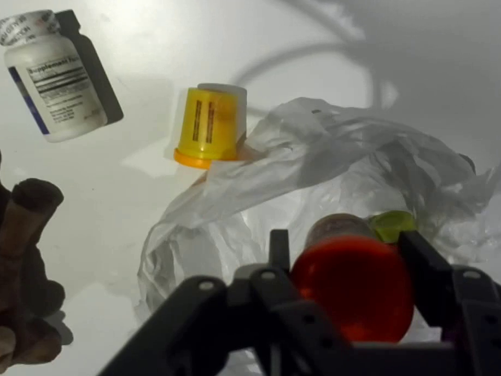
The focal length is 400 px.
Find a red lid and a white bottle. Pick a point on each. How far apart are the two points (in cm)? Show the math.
Red lid: at (358, 290), depth ≈ 14.2 cm
White bottle: at (54, 81), depth ≈ 27.0 cm
Offset in the image plane ≈ 20.9 cm
Depth offset = 27.0 − 14.2 = 12.8 cm
Distance = √(offset in the image plane² + depth offset²) = √(20.9² + 12.8²) = 24.5 cm
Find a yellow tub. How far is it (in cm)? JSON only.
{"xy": [208, 122], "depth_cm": 29.0}
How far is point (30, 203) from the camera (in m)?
0.332
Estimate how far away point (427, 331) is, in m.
0.363
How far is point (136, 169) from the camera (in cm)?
34.7
